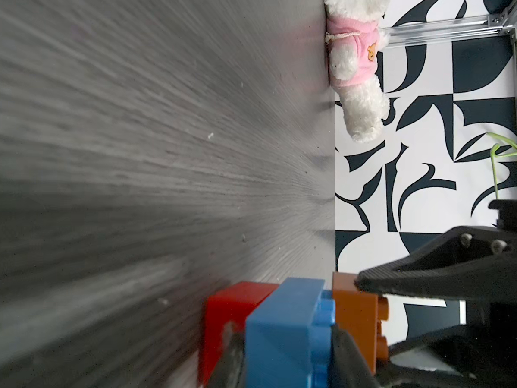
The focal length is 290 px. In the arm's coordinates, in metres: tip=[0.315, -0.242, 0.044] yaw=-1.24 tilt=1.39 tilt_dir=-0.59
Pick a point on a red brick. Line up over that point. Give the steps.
Red brick: at (227, 317)
Spot straight below the gripper: (202, 342)
Offset right in the image ≈ 0.001 m
Offset up in the image ≈ 0.008 m
Image right, in the arm's axes = (cos(yaw), sin(yaw)) = (cos(-1.24), sin(-1.24)) = (0.325, -0.946)
Image up, in the arm's axes = (-sin(yaw), cos(yaw)) = (0.946, 0.325)
Move = offset right × image right + offset up × image up = 0.001 × (0.325, -0.946) + 0.008 × (0.946, 0.325) = (0.008, 0.002) m
Goal = tip + move = (0.315, -0.242) + (0.008, 0.002) = (0.323, -0.240) m
Length of the move = √(0.008² + 0.002²) = 0.008 m
Lined up already (within 0.02 m)? 0.008 < 0.02, so yes
